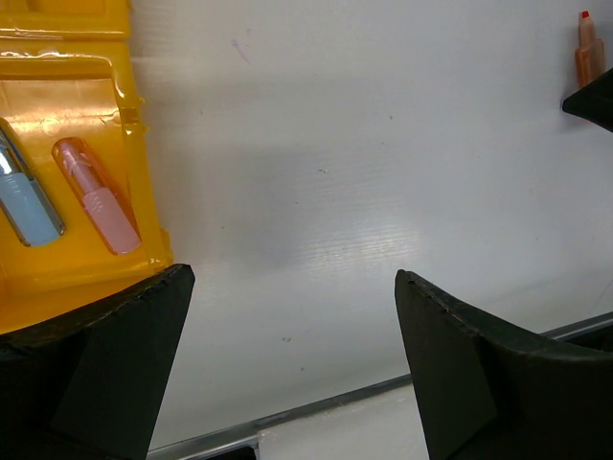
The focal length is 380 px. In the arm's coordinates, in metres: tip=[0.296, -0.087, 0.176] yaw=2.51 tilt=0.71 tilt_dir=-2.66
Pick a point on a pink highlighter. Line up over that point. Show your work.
Pink highlighter: at (75, 158)
Spot straight below the gripper: (226, 204)
Gap right in the picture ≈ -0.101 m
Gap up in the picture ≈ 0.039 m
Picture right, in the arm's axes = (cos(yaw), sin(yaw)) = (cos(2.51), sin(2.51)) = (-0.807, 0.590)
Picture up, in the arm's axes = (-sin(yaw), cos(yaw)) = (-0.590, -0.807)
Move = gap right · picture right + gap up · picture up = -0.101 · (-0.807, 0.590) + 0.039 · (-0.590, -0.807) = (0.058, -0.091) m
Goal = tip + move = (0.296, -0.087) + (0.058, -0.091) = (0.354, -0.178) m
Length of the move = √(0.058² + (-0.091)²) = 0.108 m
Lined up before moving (within 0.02 m)? 0.108 ≥ 0.02, so no
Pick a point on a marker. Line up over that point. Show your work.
Marker: at (34, 220)
Spot straight below the gripper: (226, 204)
Gap right in the picture ≈ -0.127 m
Gap up in the picture ≈ 0.000 m
Picture right, in the arm's axes = (cos(yaw), sin(yaw)) = (cos(2.51), sin(2.51)) = (-0.807, 0.590)
Picture up, in the arm's axes = (-sin(yaw), cos(yaw)) = (-0.590, -0.807)
Move = gap right · picture right + gap up · picture up = -0.127 · (-0.807, 0.590) + 0.000 · (-0.590, -0.807) = (0.102, -0.075) m
Goal = tip + move = (0.296, -0.087) + (0.102, -0.075) = (0.398, -0.162) m
Length of the move = √(0.102² + (-0.075)²) = 0.127 m
Lined up before moving (within 0.02 m)? 0.127 ≥ 0.02, so no
